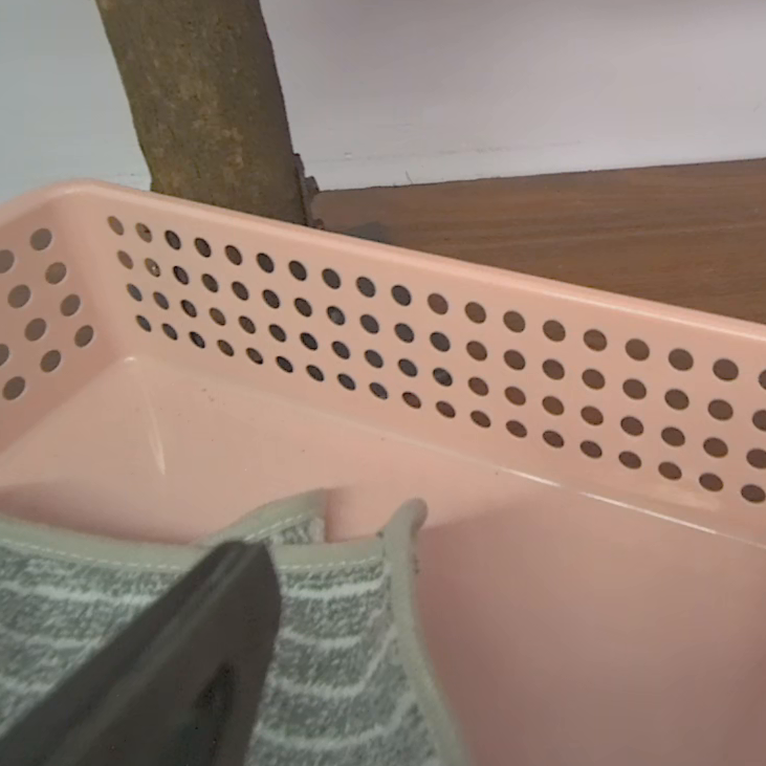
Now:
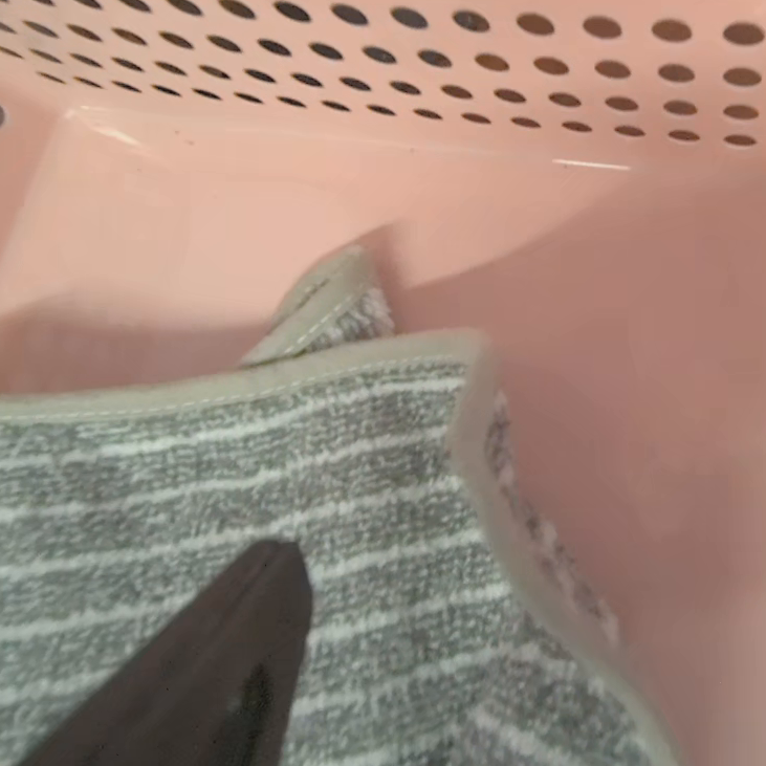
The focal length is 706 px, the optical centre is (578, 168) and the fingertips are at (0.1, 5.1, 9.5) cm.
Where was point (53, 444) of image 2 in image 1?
[2, 569]
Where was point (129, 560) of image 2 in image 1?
[9, 687]
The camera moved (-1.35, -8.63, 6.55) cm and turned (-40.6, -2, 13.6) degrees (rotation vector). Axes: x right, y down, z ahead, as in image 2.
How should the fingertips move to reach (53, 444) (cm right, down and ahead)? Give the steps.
Match in image 1: (2, 569)
Lens distortion: small
Corrected for the turn = (2, 569) rotated by (40.6, 2, -13.6) degrees = (164, 130)
Parallax in y = 130 - 444 = -314 px
Pixels from centre = 130 - 168 = -38 px
Depth = (focal length × move down - pixels from centre × move ahead) / parallax = (706 × (-8.63) - (-38) × 6.55) / (-314) = (-6092.78 - (-248.9)) / (-314) = -5843.88 / (-314) = 18.6 cm
Right of the camera ≈ -13.9 cm
Down from the camera ≈ 6.8 cm
From the fingertips = (right, down, depth) - fingertips = (-13.9, 6.8, 18.6) - (0.1, 5.1, 9.5) = (-14.0, 1.7, 9.1) cm
Between the fingers? no
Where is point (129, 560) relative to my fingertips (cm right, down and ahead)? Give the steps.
Match in image 1: (9, 687)
Lens distortion: small
Corrected for the turn = (9, 687) rotated by (40.6, 2, -13.6) degrees = (223, 198)
Parallax in y = 198 - 560 = -362 px
Pixels from centre = 198 - 168 = 30 px
Depth = (focal length × move down - pixels from centre × move ahead) / parallax = (706 × (-8.63) - 30 × 6.55) / (-362) = (-6092.78 - 196.5) / (-362) = -6289.28 / (-362) = 17.4 cm
Right of the camera ≈ -11.2 cm
Down from the camera ≈ 9.1 cm
From the fingertips = (right, down, depth) - fingertips = (-11.2, 9.1, 17.4) - (0.1, 5.1, 9.5) = (-11.3, 4.0, 7.9) cm
Between the fingers? no
